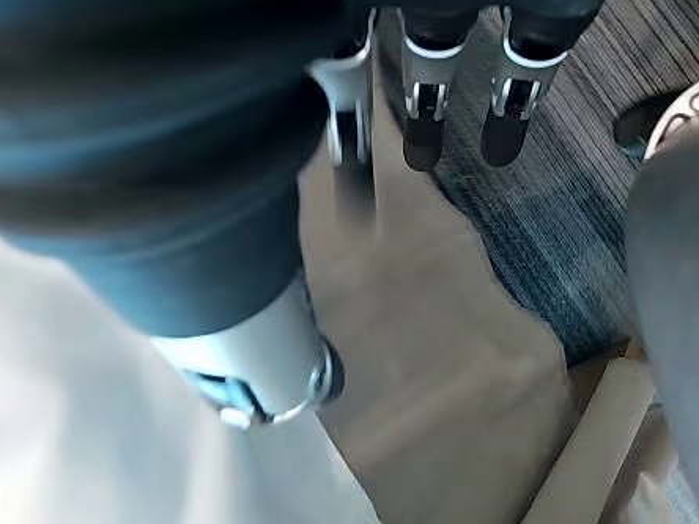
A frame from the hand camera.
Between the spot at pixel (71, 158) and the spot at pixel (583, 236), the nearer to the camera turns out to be the spot at pixel (71, 158).
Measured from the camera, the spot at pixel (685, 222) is 0.072 m away.
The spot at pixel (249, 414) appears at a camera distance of 0.120 m.
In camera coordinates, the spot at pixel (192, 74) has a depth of 0.052 m.
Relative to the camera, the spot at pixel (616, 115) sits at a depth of 0.613 m.
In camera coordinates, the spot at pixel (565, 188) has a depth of 0.642 m.
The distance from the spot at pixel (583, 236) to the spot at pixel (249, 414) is 0.624 m.
